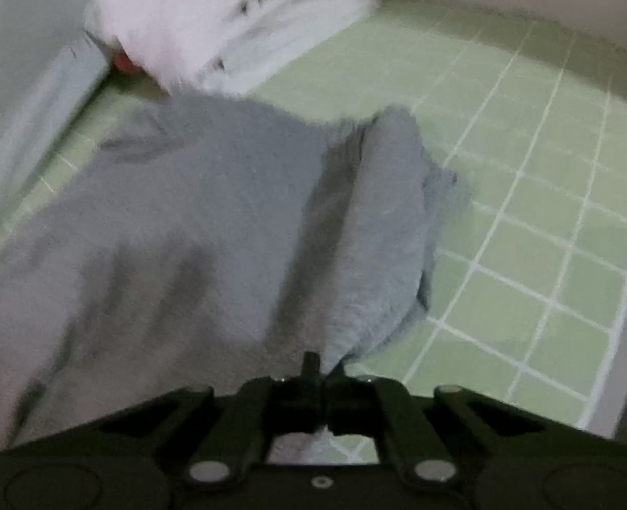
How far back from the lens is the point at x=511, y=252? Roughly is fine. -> approx. 19 centimetres
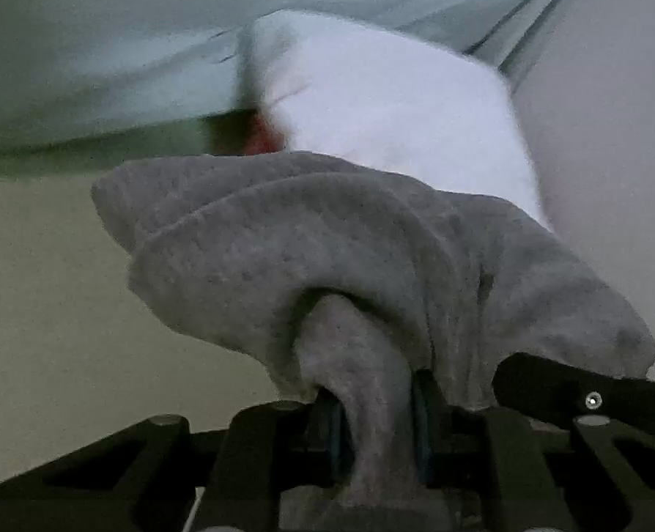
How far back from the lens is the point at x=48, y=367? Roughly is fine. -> approx. 29 centimetres
